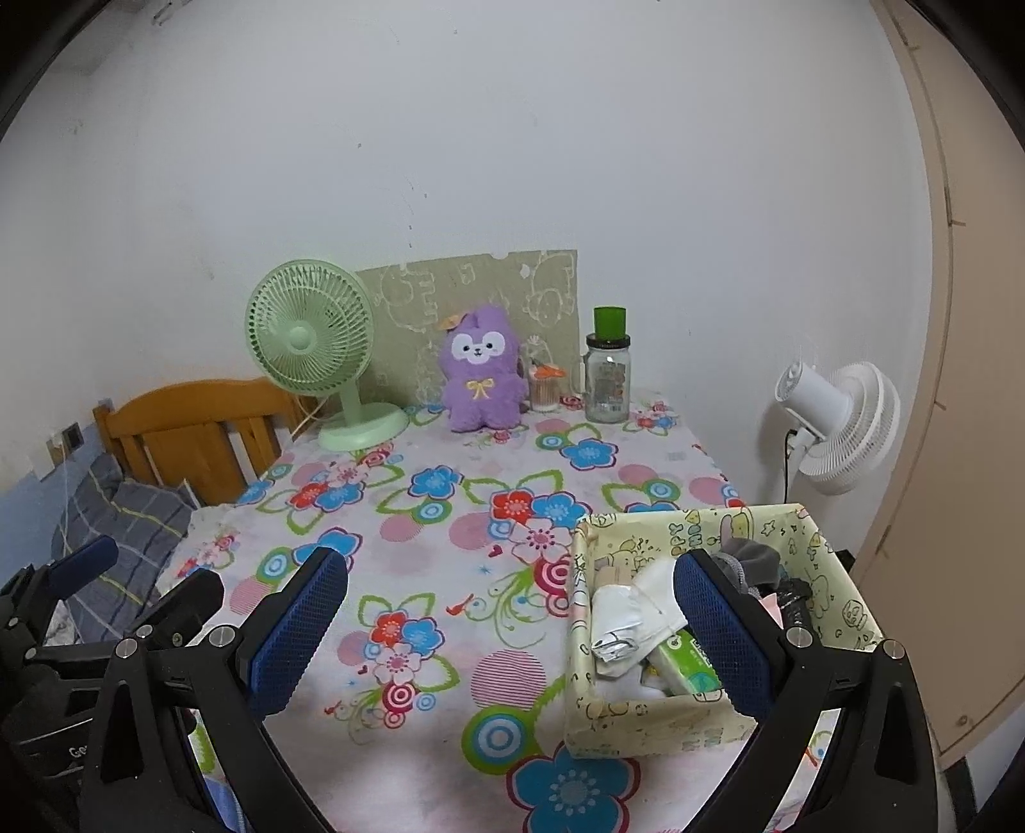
Pick the farther one: the purple plush toy at (485, 391) or the green fan at (307, 313).
=> the purple plush toy
Planning a pinch grasp: is the purple plush toy at (485, 391) narrower than the 6.5 centimeters finger gap? Reply YES or NO.
=> NO
Between the green fan at (307, 313) and the purple plush toy at (485, 391), how far is it?
=> roughly 30.3 centimeters
